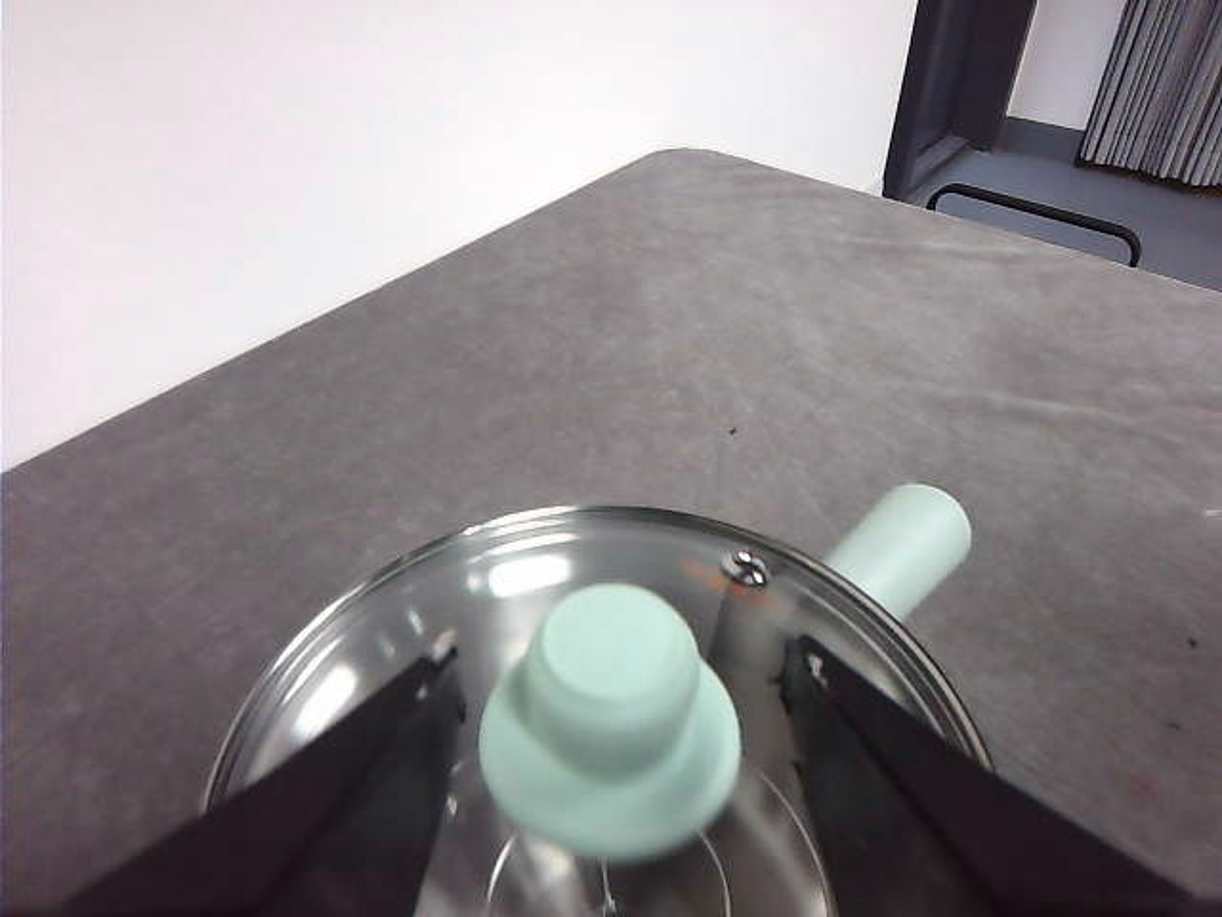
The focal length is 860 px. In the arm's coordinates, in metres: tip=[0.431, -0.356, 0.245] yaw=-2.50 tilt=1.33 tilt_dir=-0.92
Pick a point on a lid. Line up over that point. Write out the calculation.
Lid: at (608, 717)
Spot straight below the gripper: (641, 854)
Error right in the image ≈ -0.005 m
Error up in the image ≈ 0.012 m
Image right, in the arm's axes = (cos(yaw), sin(yaw)) = (cos(-2.50), sin(-2.50)) = (-0.801, -0.598)
Image up, in the arm's axes = (-sin(yaw), cos(yaw)) = (0.598, -0.801)
Move = error right × image right + error up × image up = -0.005 × (-0.801, -0.598) + 0.012 × (0.598, -0.801) = (0.011, -0.007) m
Target = tip + move = (0.431, -0.356) + (0.011, -0.007) = (0.442, -0.363) m
Distance to move = √(0.011² + (-0.007)²) = 0.013 m
Lined up already (within 0.02 m)? 0.013 < 0.02, so yes
